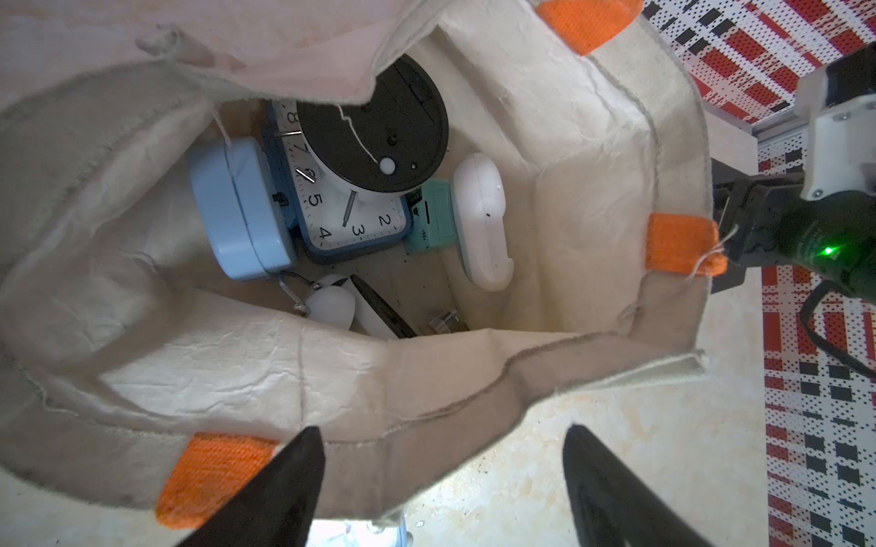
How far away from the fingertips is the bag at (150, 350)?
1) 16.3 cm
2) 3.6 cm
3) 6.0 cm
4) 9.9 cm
1
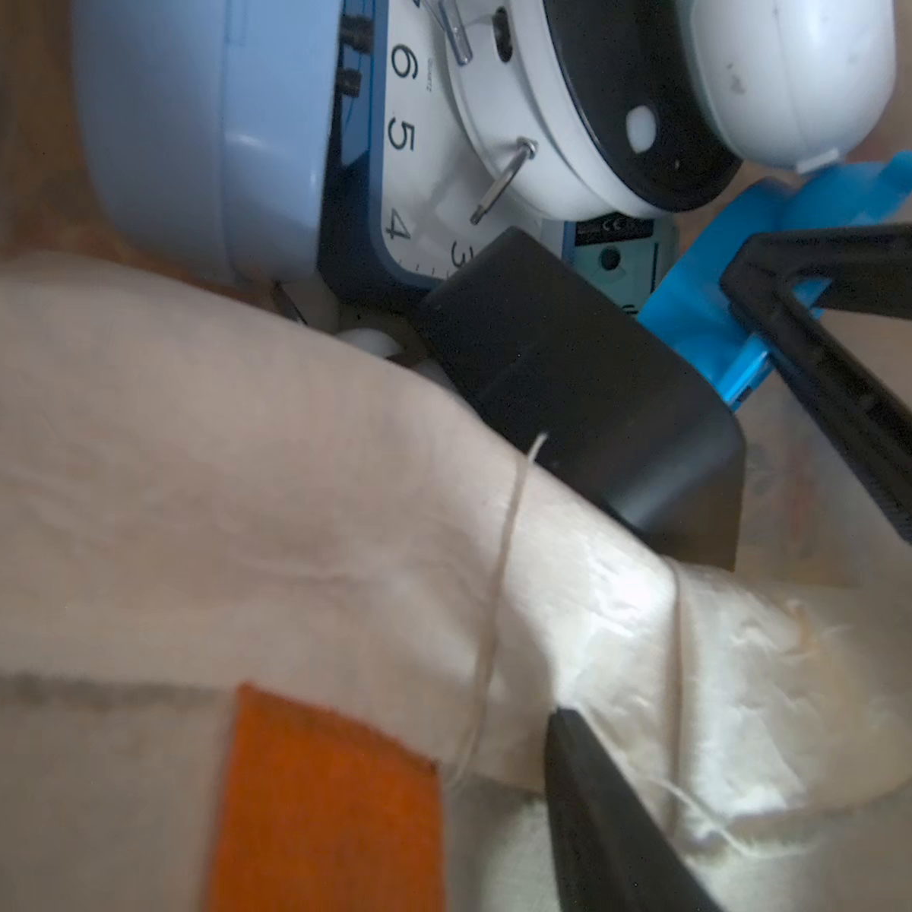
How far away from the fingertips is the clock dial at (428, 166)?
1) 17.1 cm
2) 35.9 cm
1
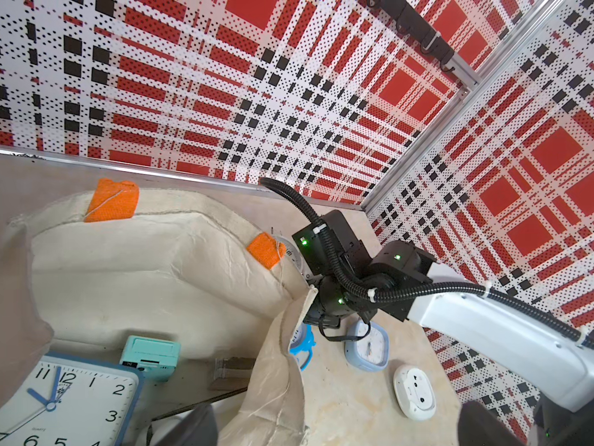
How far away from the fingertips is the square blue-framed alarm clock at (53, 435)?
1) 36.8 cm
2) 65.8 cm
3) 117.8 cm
1
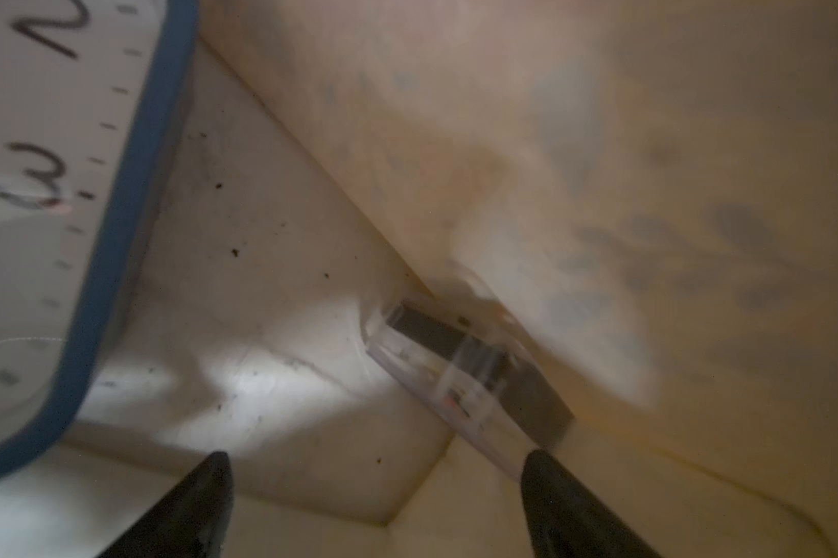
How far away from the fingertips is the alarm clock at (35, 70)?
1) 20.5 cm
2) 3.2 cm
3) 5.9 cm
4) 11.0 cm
4
